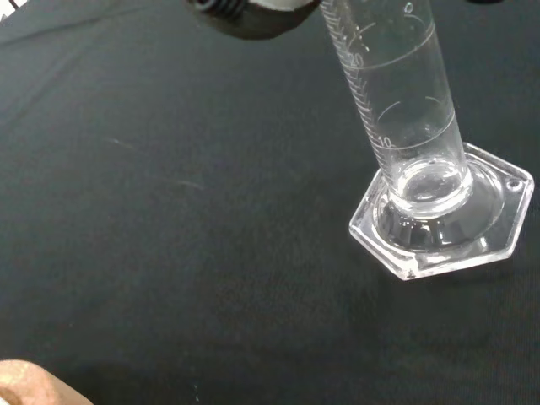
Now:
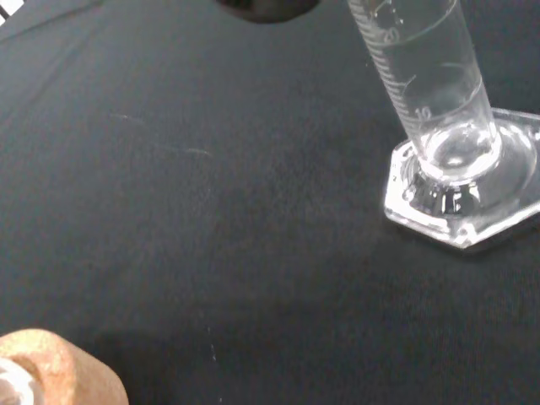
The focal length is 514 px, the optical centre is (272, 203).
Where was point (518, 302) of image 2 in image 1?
[494, 363]
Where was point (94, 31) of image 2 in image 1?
[87, 49]
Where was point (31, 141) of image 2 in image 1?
[17, 157]
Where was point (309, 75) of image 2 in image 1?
[301, 117]
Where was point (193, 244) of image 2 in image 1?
[180, 278]
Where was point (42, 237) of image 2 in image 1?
[25, 259]
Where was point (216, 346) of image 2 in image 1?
[199, 386]
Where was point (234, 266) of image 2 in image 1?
[221, 304]
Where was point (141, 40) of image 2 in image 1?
[135, 63]
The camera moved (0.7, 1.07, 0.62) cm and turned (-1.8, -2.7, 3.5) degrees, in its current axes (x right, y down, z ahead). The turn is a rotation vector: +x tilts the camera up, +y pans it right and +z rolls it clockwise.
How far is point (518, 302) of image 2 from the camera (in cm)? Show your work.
Same point in image 1: (494, 363)
Lens distortion: small
Corrected for the turn = (494, 363) rotated by (1.8, 2.7, -3.5) degrees = (530, 334)
Parallax in y = 334 - 302 = 32 px
Pixels from centre = 334 - 203 = 131 px
Depth = (focal length * move down - pixels from centre * move ahead) / parallax = (514 * 1.07 - 131 * 0.62) / 32 = (549.98 - 81.22) / 32 = 468.76 / 32 = 14.6 cm
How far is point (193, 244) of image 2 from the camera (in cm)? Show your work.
Same point in image 1: (180, 278)
Lens distortion: small
Corrected for the turn = (180, 278) rotated by (1.8, 2.7, -3.5) degrees = (209, 266)
Parallax in y = 266 - 244 = 22 px
Pixels from centre = 266 - 203 = 63 px
Depth = (focal length * move down - pixels from centre * move ahead) / parallax = (514 * 1.07 - 63 * 0.62) / 22 = (549.98 - 39.06) / 22 = 510.92 / 22 = 23.2 cm
